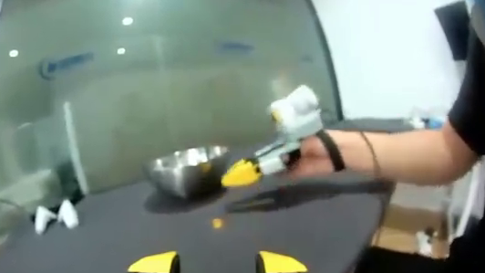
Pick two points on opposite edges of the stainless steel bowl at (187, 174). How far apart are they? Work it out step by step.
Actual size: about 15.7 cm
Edges: (151, 182), (226, 165)
Size in pixels = sqrt((226 - 151)^2 + (182 - 165)^2) = 77 px
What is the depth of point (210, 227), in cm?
28.9
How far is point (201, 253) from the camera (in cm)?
23.0
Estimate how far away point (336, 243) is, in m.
0.184
